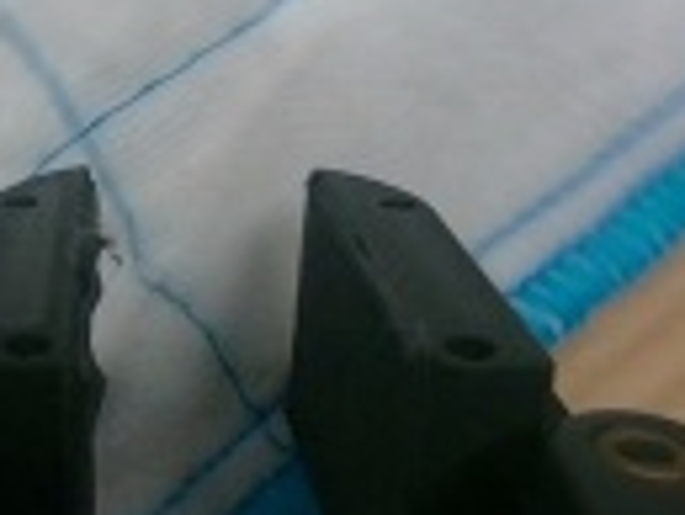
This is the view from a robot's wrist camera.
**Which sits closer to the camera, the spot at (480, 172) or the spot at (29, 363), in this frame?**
the spot at (29, 363)

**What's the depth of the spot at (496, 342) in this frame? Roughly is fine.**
about 0.08 m

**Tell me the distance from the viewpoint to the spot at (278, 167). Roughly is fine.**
about 0.11 m

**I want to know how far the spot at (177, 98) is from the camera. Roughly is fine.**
about 0.11 m

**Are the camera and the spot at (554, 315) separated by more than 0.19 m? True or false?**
false

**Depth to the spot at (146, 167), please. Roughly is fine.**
about 0.10 m

